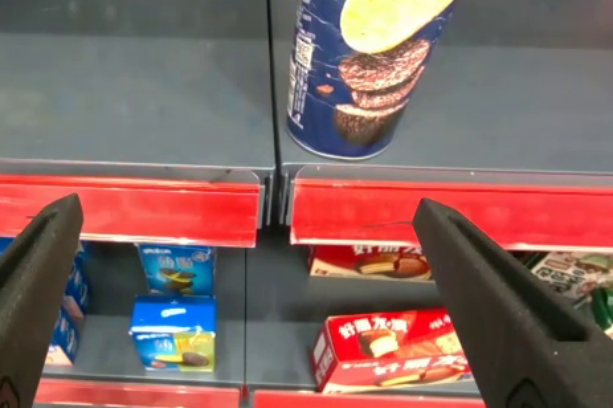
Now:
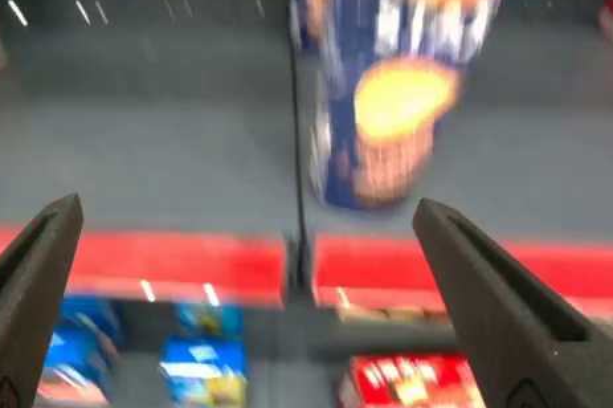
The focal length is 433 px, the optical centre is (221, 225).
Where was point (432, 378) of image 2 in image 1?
[404, 332]
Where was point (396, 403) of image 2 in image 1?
[368, 358]
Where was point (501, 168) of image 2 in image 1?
[492, 105]
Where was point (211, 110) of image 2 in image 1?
[176, 41]
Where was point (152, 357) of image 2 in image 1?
[121, 319]
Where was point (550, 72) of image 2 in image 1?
[542, 6]
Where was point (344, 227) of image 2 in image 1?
[325, 166]
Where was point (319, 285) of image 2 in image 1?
[297, 238]
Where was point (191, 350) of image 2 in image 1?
[162, 312]
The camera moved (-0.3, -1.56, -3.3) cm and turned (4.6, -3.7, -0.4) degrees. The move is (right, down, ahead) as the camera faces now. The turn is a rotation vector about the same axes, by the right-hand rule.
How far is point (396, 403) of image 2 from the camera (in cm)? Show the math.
Match in image 1: (368, 358)
Lens distortion: small
With the camera's turn undone = (368, 358) rotated by (-4.6, 3.7, 0.4) degrees = (404, 402)
Disparity in x = 404 - 396 = 8 px, too small to triangulate
Depth ≈ 57.5 cm
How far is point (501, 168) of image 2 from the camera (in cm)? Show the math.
Match in image 1: (492, 105)
Lens distortion: small
With the camera's turn undone = (492, 105) rotated by (-4.6, 3.7, 0.4) degrees = (528, 139)
Disparity in y = 139 - 168 = -29 px
Pixels from centre = 139 - 225 = -86 px
Depth = (focal length × move down - pixels from centre × move ahead) / disparity = (433 × (-1.56) - (-86) × (-3.3)) / (-29) = (-675.48 - 283.8) / (-29) = -959.28 / (-29) = 33.1 cm
